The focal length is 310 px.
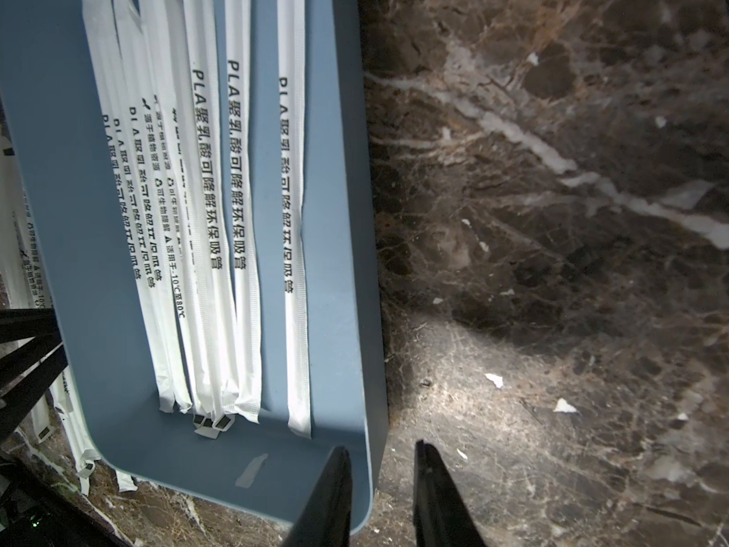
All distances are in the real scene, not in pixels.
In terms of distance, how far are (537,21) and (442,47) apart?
3.4cm

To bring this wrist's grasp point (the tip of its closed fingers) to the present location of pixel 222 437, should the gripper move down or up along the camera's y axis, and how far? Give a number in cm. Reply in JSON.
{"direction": "down", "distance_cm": 4.0}

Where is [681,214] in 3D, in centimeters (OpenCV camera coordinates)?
(10.9, -1.9, 10.0)

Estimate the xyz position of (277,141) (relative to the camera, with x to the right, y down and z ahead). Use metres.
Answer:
(-0.040, -0.057, 0.147)

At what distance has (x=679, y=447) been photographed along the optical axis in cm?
11.0

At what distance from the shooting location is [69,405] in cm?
26.7

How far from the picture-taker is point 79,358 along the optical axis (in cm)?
18.2

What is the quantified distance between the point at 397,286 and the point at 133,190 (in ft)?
0.540

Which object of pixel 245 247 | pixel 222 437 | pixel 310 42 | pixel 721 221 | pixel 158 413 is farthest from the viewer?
pixel 158 413

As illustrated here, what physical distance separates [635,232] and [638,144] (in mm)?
28

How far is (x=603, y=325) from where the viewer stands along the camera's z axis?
0.114 meters

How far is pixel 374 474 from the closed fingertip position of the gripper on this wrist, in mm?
37

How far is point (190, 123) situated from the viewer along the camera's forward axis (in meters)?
0.162

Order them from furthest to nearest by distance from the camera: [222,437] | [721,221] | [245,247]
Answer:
[222,437] → [245,247] → [721,221]

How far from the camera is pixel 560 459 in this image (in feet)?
0.416

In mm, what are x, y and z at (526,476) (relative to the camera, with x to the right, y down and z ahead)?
(74, 86, 134)

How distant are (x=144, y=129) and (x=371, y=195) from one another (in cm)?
13.9

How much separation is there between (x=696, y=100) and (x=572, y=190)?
0.134ft

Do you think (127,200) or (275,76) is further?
(127,200)

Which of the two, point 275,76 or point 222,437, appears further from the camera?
point 222,437

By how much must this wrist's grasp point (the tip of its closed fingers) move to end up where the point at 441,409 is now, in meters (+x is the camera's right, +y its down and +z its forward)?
(0.032, 0.008, 0.051)

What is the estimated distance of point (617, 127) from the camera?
10.3cm

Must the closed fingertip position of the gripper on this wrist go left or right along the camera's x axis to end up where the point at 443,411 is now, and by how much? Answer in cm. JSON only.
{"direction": "right", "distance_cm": 3.3}

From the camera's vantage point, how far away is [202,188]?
0.547 ft

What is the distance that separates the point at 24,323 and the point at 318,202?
19.4 centimetres

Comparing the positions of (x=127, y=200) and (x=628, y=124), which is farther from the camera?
(x=127, y=200)

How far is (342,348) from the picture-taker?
153mm
